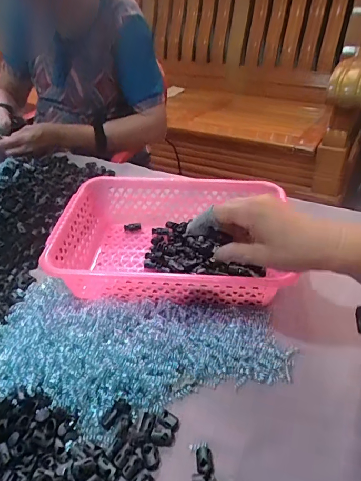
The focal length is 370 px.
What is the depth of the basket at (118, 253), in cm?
52.2
